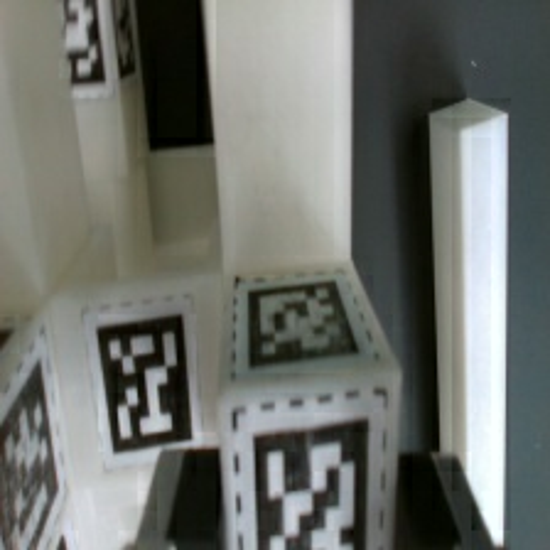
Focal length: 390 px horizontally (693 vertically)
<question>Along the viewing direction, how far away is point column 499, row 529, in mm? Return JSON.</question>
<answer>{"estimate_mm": 201}</answer>
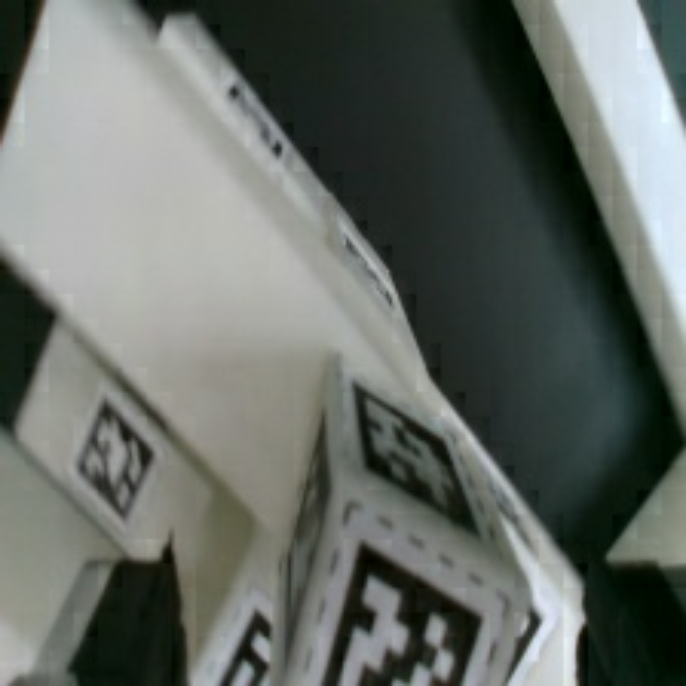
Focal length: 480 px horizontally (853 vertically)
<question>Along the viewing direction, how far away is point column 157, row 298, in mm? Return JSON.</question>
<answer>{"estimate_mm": 90}</answer>
